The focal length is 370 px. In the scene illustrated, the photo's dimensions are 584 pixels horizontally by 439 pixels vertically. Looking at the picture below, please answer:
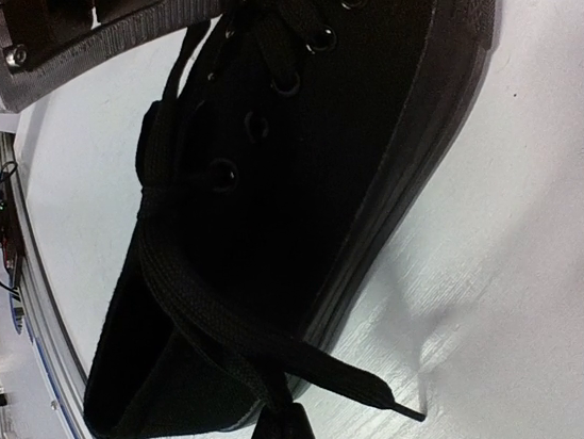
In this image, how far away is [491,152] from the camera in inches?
4.01

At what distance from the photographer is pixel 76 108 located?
30.3 cm

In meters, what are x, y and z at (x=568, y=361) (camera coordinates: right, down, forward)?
(0.084, 0.042, 0.083)

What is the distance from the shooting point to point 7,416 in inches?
22.03

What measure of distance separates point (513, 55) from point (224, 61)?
0.302 ft

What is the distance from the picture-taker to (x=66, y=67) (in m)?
0.09

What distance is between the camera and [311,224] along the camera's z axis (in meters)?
0.10

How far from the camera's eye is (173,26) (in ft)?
0.29

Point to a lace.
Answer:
(219, 327)

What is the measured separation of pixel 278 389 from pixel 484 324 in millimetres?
66

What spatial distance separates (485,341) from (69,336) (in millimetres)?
345

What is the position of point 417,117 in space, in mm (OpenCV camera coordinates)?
(34, -27, 92)

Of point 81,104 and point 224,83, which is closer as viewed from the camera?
point 224,83

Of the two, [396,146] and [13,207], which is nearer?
[396,146]

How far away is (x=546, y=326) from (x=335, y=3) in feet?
0.37

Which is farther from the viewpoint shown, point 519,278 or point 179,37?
point 179,37

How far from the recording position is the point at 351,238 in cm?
9.9

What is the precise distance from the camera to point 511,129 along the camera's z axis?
98 mm
